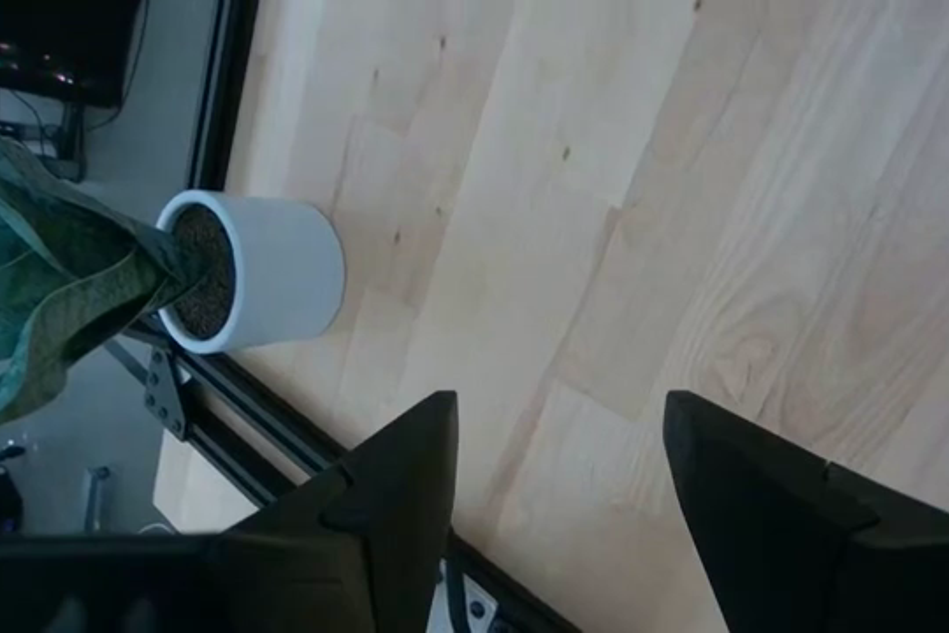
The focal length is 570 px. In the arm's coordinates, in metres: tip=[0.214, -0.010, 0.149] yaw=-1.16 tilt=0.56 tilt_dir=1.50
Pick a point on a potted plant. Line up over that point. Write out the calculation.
Potted plant: pixel (62, 269)
Where the gripper would land: (720, 332)
Error right in the image ≈ -0.245 m
Error up in the image ≈ 0.030 m
Image right, in the arm's axes = (cos(yaw), sin(yaw)) = (cos(-1.16), sin(-1.16)) = (0.399, -0.917)
Image up, in the arm's axes = (-sin(yaw), cos(yaw)) = (0.917, 0.399)
Move = error right · image right + error up · image up = -0.245 · (0.399, -0.917) + 0.030 · (0.917, 0.399) = (-0.070, 0.237) m
Target = tip + move = (0.214, -0.010) + (-0.070, 0.237) = (0.144, 0.227) m
Distance to move = √((-0.070)² + 0.237²) = 0.247 m
Lined up already (within 0.02 m)? 0.247 ≥ 0.02, so no
